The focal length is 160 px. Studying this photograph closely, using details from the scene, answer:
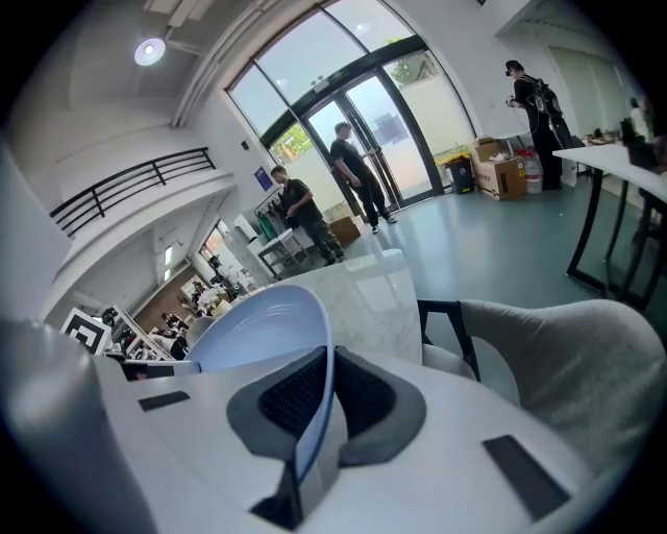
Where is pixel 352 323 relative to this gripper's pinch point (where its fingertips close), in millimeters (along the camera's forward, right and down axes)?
(179, 43, 44)

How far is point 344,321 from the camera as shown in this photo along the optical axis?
30.0 centimetres

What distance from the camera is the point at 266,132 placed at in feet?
7.83

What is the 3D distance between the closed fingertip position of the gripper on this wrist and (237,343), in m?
0.14

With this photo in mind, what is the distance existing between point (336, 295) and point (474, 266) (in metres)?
1.32

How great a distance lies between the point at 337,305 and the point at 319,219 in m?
1.85

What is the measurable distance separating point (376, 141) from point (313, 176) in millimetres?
1346

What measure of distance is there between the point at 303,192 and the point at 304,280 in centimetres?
159.7

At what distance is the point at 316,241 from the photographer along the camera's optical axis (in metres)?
2.19

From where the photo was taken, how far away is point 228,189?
9.568 ft

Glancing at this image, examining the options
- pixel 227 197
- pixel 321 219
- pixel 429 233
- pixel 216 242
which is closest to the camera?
pixel 429 233

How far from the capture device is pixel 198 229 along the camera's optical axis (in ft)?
13.28

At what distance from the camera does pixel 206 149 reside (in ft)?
8.25

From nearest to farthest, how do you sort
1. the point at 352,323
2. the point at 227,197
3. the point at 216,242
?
the point at 352,323, the point at 227,197, the point at 216,242

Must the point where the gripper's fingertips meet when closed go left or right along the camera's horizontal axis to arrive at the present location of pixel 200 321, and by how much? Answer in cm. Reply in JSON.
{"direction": "left", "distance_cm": 100.7}

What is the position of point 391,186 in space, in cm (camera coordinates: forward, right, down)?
(250.0, 102.8, -152.3)

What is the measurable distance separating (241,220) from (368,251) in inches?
115.18

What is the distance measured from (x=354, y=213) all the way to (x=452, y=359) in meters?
2.99

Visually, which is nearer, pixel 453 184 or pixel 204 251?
pixel 453 184

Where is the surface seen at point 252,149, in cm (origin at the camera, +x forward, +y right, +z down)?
(242.8, -157.5, -239.5)

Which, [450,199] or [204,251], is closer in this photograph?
[450,199]

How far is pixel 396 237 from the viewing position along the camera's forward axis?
2.03 meters

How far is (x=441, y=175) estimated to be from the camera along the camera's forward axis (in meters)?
2.12

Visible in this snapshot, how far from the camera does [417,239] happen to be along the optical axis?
68.58 inches

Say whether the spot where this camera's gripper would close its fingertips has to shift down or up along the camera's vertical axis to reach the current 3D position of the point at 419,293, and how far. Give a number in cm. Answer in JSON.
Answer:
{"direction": "down", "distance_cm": 12.4}

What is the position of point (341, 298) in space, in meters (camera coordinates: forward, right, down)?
(0.367, 0.019, 0.063)

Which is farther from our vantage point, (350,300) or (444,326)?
(444,326)
